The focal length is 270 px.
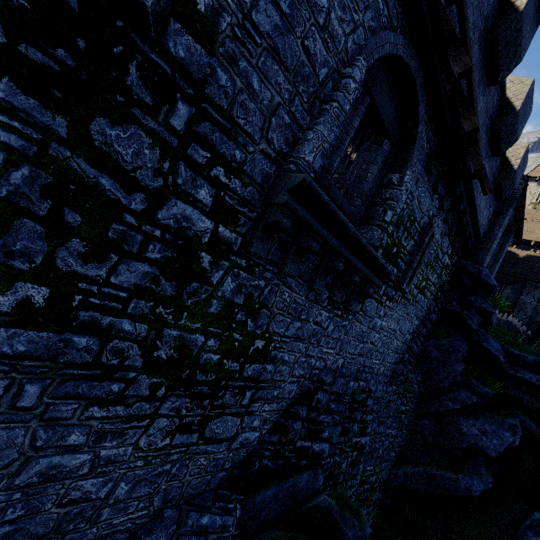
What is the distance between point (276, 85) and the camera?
12.3 feet

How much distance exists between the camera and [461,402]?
42.0 ft

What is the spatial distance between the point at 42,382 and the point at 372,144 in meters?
7.48

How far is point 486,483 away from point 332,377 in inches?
437

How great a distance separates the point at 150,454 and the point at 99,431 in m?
1.09

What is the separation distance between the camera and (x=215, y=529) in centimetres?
511

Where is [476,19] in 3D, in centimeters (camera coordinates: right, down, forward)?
(453, -550, 593)

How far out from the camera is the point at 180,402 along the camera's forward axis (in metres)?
4.36

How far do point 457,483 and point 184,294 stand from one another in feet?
49.9

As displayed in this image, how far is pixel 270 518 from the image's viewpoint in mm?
6043

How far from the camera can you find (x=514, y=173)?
10.4 meters

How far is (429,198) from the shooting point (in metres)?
8.19

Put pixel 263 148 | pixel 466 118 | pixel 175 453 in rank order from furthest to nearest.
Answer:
pixel 466 118
pixel 175 453
pixel 263 148

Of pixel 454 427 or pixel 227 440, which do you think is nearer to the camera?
pixel 227 440

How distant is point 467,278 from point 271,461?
11631 millimetres

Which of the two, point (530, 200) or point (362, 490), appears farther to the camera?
point (530, 200)

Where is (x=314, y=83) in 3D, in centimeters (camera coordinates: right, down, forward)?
(68, -287, 414)

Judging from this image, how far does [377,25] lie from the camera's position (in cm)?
463

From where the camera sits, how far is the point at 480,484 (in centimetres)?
1176

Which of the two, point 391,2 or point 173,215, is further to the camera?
point 391,2

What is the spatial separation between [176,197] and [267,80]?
6.63 ft

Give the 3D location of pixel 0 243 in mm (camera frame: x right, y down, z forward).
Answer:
(-2445, -241, 2449)

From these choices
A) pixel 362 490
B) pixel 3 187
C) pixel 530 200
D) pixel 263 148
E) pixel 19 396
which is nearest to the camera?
pixel 3 187
